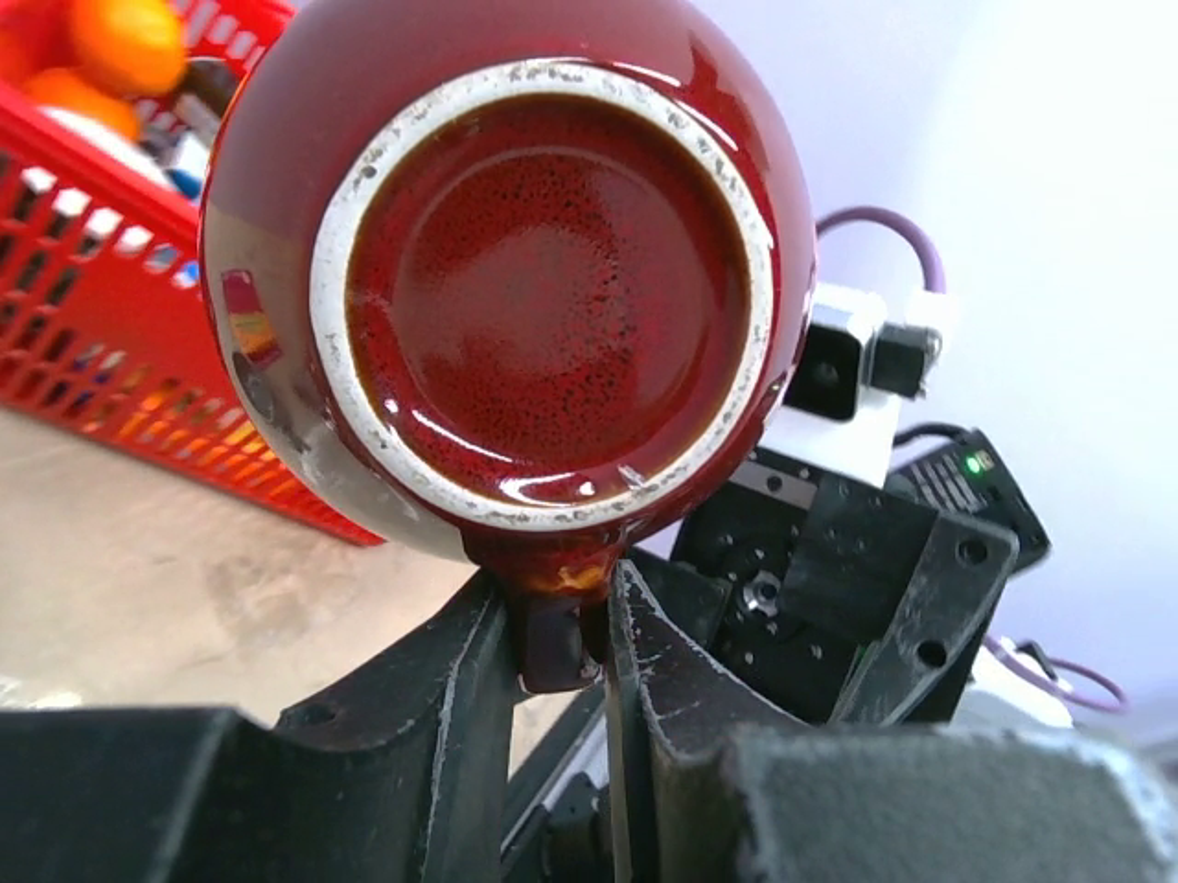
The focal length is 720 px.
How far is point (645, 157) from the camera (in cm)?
8.9
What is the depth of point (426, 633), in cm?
9.7
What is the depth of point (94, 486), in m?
0.502
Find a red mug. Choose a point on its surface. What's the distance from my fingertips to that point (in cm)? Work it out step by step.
Where the fingertips would meet: pixel (561, 566), depth: about 14.8 cm
Red mug: pixel (508, 229), depth: about 9.3 cm
Ahead = object depth - fingertip depth = 9.3 - 14.8 = -5.5 cm
Right of the fingertips: about -0.4 cm
Down from the fingertips: about -5.3 cm
Total distance = sqrt(ahead^2 + right^2 + down^2) = sqrt((-5.5)^2 + (-0.4)^2 + (-5.3)^2) = 7.6 cm
